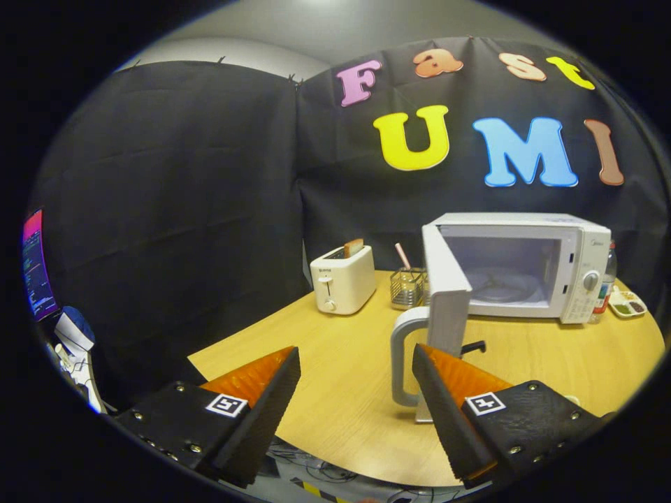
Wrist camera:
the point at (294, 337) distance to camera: 50.7cm
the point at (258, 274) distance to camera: 90.7cm
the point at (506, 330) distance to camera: 33.9cm
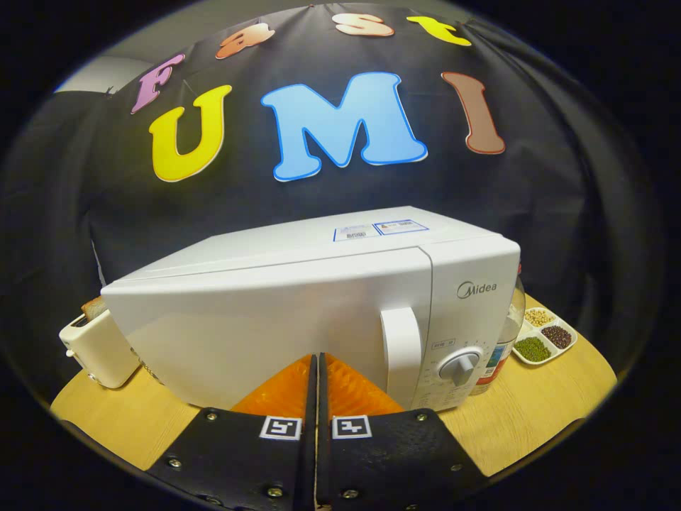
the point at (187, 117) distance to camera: 43.1cm
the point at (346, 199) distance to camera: 49.2cm
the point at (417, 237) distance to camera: 16.0cm
